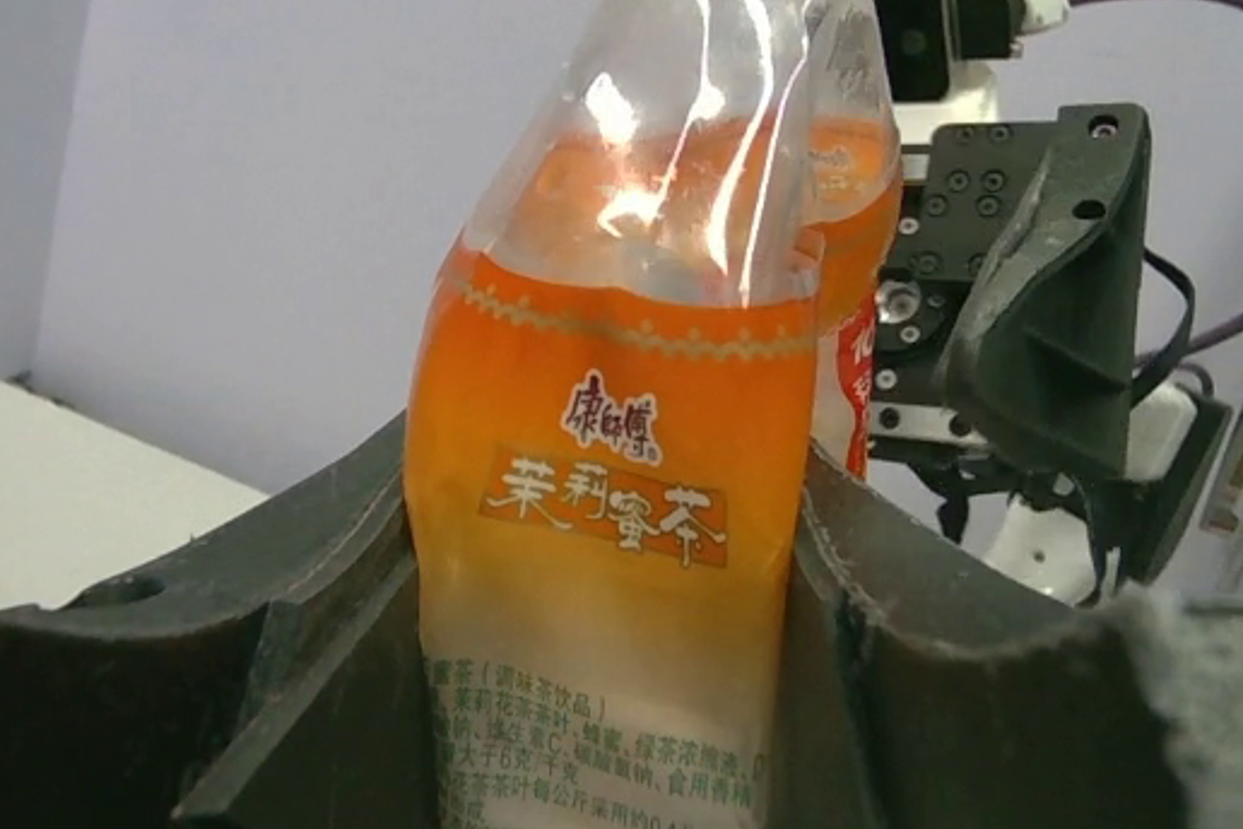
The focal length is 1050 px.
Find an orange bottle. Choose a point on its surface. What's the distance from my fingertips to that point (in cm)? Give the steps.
Where the fingertips would meet: at (608, 399), depth ~ 14.9 cm
Orange bottle: at (661, 256), depth ~ 9.6 cm
Ahead = object depth - fingertip depth = 9.6 - 14.9 = -5.3 cm
Right of the fingertips ~ 0.7 cm
Down from the fingertips ~ -1.9 cm
Straight-line distance = sqrt(ahead**2 + right**2 + down**2) = sqrt((-5.3)**2 + 0.7**2 + (-1.9)**2) = 5.7 cm
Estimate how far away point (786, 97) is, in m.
0.10
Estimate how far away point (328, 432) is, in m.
0.92
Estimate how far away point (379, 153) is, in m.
0.86
